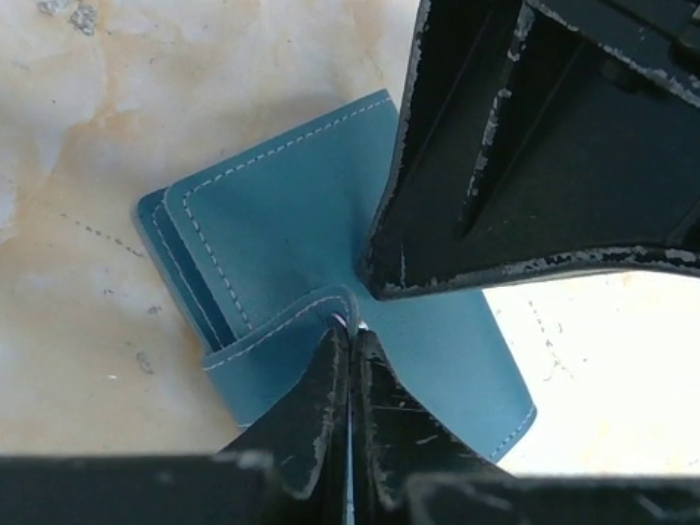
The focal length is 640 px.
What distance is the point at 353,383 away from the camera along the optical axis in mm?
111

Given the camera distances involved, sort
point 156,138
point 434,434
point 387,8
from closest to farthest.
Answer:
point 434,434, point 156,138, point 387,8

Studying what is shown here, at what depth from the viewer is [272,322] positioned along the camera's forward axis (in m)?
0.14

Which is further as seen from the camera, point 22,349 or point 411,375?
point 411,375

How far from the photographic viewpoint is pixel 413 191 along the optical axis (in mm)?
140

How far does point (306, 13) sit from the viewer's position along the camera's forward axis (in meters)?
0.18

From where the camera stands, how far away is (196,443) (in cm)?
16.0

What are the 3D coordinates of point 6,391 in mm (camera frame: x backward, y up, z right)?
(-142, -29, -77)

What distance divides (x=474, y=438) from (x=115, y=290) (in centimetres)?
10.2

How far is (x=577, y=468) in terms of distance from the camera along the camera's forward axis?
0.22 m

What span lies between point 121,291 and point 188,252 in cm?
2.5

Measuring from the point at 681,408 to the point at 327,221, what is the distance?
0.17m

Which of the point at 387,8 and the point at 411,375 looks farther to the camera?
the point at 387,8

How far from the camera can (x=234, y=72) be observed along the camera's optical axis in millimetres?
173

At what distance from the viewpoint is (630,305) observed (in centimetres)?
23.6

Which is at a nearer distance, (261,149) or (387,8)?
(261,149)

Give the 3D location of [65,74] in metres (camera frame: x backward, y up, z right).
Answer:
(-0.153, 0.046, -0.069)

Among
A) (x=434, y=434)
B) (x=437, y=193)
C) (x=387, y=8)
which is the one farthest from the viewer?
(x=387, y=8)

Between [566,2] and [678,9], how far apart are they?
0.02 metres

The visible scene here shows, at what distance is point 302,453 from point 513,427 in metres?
0.12

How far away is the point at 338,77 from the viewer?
18.8cm

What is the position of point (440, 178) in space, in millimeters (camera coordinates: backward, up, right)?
(-133, 17, 19)

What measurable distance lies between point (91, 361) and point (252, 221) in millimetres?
51
